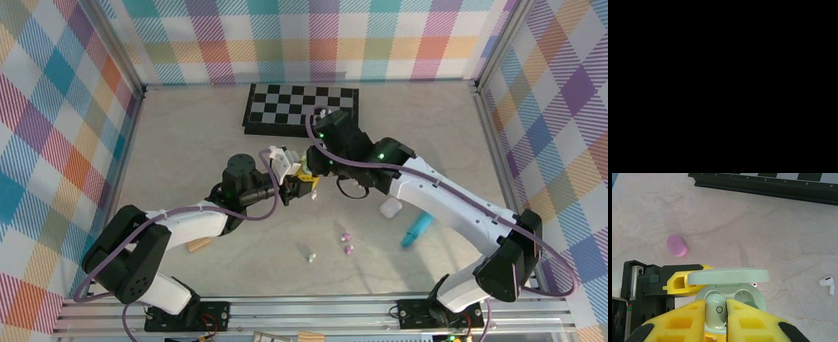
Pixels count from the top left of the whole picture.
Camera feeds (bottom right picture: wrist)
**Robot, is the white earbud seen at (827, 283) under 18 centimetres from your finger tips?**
no

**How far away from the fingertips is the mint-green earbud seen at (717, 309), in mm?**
Distance from the claw tips to the mint-green earbud seen at (717, 309) is estimated at 9 millimetres.

